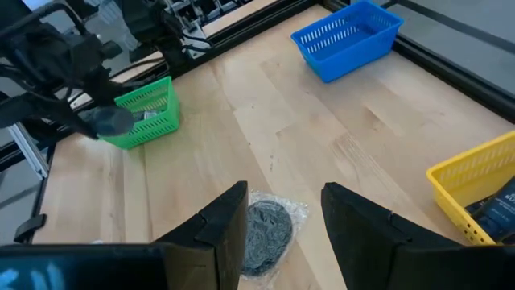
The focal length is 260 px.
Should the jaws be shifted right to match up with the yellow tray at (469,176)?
yes

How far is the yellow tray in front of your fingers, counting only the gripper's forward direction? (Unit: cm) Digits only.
15.8

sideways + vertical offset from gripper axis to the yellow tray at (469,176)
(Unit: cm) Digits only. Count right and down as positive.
(21.8, 7.2)

